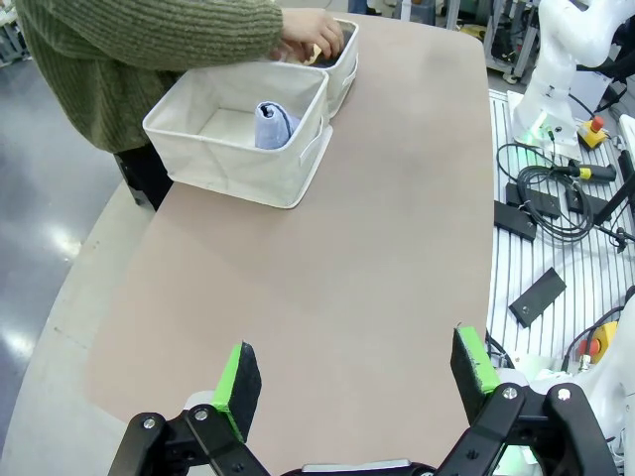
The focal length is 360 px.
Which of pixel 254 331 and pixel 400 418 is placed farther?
pixel 254 331

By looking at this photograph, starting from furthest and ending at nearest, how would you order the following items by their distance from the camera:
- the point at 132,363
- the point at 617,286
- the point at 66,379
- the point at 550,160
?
the point at 66,379 > the point at 550,160 > the point at 617,286 > the point at 132,363

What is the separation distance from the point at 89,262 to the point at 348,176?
60.35 inches

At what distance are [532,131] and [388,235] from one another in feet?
2.080

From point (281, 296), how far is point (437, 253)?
0.845 feet

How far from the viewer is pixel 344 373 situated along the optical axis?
47.9 centimetres

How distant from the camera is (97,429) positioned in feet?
3.826

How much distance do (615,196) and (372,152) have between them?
0.532 meters

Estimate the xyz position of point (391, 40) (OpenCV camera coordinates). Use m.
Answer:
(0.210, -0.557, 0.873)

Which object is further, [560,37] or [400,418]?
[560,37]

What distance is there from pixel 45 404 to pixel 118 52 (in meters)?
1.608

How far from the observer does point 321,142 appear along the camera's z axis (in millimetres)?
662

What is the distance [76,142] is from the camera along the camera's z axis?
2.058 m

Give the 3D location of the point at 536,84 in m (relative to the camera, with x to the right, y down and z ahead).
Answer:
(0.591, -0.419, 0.770)

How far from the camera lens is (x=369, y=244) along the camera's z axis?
574 mm

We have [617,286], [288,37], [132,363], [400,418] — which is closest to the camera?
[400,418]

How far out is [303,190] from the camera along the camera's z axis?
0.618 metres

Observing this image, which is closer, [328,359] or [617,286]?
[328,359]

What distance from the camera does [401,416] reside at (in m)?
0.445

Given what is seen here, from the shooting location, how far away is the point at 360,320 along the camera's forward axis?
0.515 meters

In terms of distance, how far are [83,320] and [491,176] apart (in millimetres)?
1702

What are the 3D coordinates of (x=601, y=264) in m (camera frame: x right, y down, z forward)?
(0.698, 0.056, 0.678)

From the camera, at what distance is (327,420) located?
1.468ft
